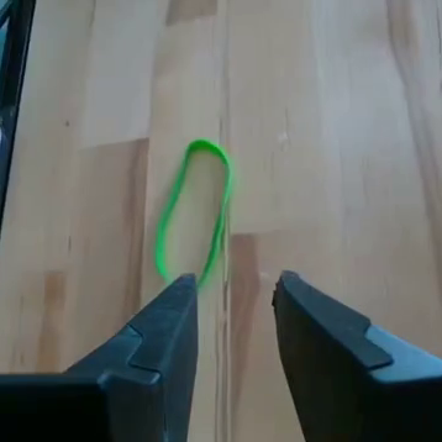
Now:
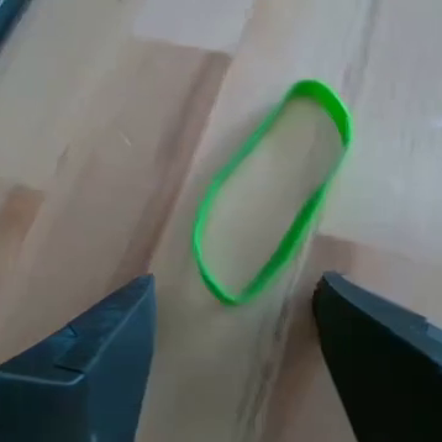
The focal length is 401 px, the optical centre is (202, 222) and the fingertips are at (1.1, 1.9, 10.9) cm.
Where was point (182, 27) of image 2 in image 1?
[112, 129]
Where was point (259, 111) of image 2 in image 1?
[174, 169]
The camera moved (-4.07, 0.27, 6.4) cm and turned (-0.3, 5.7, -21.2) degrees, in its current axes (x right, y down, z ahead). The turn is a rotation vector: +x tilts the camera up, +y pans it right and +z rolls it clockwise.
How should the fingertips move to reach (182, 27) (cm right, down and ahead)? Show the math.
Same point in image 1: (112, 129)
Lens distortion: small
Without the rotation = (112, 129) rotated by (0.3, -5.7, 21.2) degrees = (111, 90)
Parallax in x = 111 - 182 = -71 px
Pixels from centre = 111 - 202 = -91 px
Depth = (focal length * move right - pixels from centre * move ahead) / parallax = (401 * (-4.07) - (-91) * 6.4) / (-71) = (-1632.07 - (-582.4)) / (-71) = -1049.67 / (-71) = 14.8 cm
Right of the camera = (x - centre x) * depth / focal length = (182 - 202) * 14.8 / 401 = -0.7 cm
Down from the camera = (y - centre y) * depth / focal length = (27 - 222) * 14.8 / 401 = -7.2 cm
Offset = (right, down, depth) - fingertips = (-0.7, -7.2, 14.8) - (1.1, 1.9, 10.9) = (-1.8, -9.1, 3.9) cm
If I closed now, would that point be between the fingertips? no
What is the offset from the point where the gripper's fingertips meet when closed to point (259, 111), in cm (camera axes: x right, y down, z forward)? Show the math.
Same point in image 1: (174, 169)
Lens distortion: small
Without the rotation = (174, 169) rotated by (0.3, -5.7, 21.2) degrees = (156, 152)
Parallax in x = 156 - 259 = -103 px
Pixels from centre = 156 - 202 = -46 px
Depth = (focal length * move right - pixels from centre * move ahead) / parallax = (401 * (-4.07) - (-46) * 6.4) / (-103) = (-1632.07 - (-294.4)) / (-103) = -1337.67 / (-103) = 13.0 cm
Right of the camera = (x - centre x) * depth / focal length = (259 - 202) * 13.0 / 401 = 1.8 cm
Down from the camera = (y - centre y) * depth / focal length = (111 - 222) * 13.0 / 401 = -3.6 cm
Offset = (right, down, depth) - fingertips = (1.8, -3.6, 13.0) - (1.1, 1.9, 10.9) = (0.7, -5.5, 2.1) cm
If I closed now, would that point be between the fingertips? no
